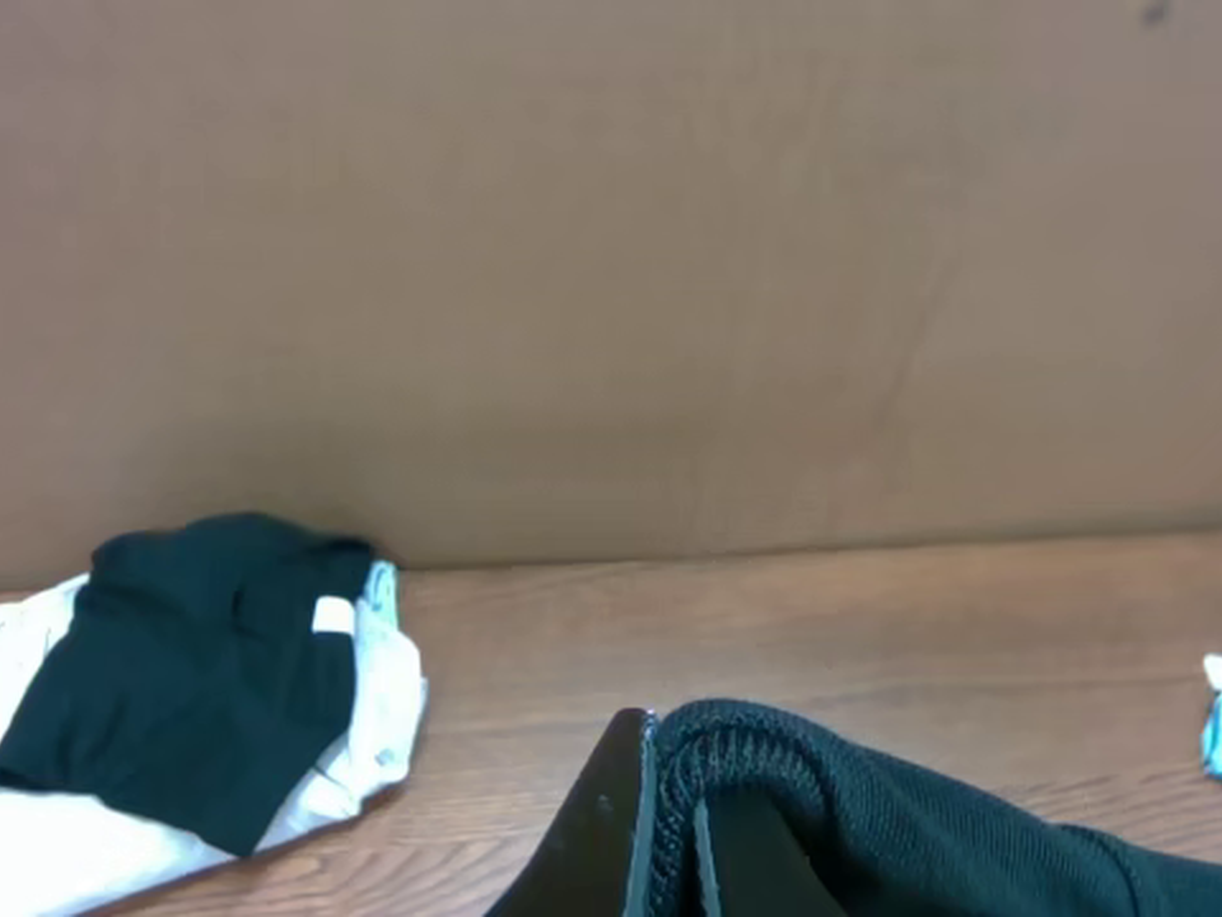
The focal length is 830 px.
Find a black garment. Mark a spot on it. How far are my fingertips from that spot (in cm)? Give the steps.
Where the fingertips would meet: at (670, 753), depth ~ 9.5 cm
Black garment: at (184, 709), depth ~ 55.1 cm
Ahead = object depth - fingertip depth = 55.1 - 9.5 = 45.6 cm
Right of the fingertips ~ -33.1 cm
Down from the fingertips ~ 13.3 cm
Straight-line distance = sqrt(ahead**2 + right**2 + down**2) = sqrt(45.6**2 + (-33.1)**2 + 13.3**2) = 57.9 cm
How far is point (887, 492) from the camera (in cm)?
78.5
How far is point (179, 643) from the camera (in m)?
0.579
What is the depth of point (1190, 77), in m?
0.486
